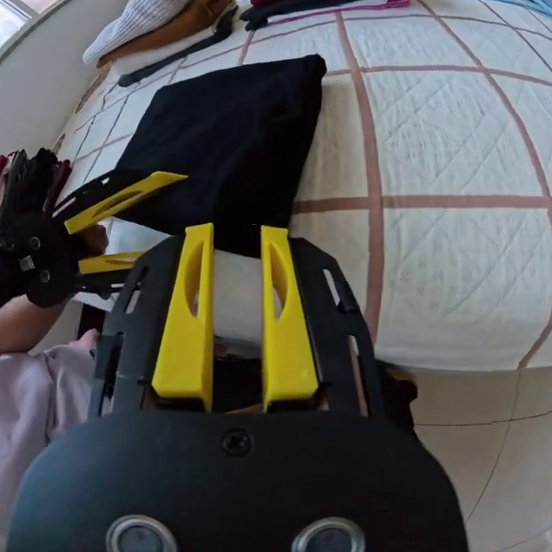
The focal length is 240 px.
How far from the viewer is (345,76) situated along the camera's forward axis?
0.783 feet

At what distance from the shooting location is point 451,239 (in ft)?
0.573

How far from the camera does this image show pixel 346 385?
6.6cm

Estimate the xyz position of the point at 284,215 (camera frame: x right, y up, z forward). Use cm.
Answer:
(0.8, 5.5, 21.7)

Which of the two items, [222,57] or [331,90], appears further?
[222,57]

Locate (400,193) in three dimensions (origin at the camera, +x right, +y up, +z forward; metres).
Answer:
(0.112, 0.070, 0.194)

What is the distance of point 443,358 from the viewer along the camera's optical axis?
0.196m

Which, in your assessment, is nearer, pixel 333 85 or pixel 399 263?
pixel 399 263

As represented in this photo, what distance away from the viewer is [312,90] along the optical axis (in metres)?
0.217

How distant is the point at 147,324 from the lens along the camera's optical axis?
71 mm

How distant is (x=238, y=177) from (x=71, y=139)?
88.5cm

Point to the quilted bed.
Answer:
(476,183)

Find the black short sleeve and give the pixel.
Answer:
(233,131)

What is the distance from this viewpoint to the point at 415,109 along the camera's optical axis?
0.661ft

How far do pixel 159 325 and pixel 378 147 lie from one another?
0.784ft

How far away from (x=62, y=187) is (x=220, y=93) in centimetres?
57.2

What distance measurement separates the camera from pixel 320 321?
0.080 m

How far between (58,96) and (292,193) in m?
1.363

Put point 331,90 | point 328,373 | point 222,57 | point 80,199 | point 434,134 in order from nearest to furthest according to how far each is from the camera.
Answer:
1. point 328,373
2. point 80,199
3. point 434,134
4. point 331,90
5. point 222,57
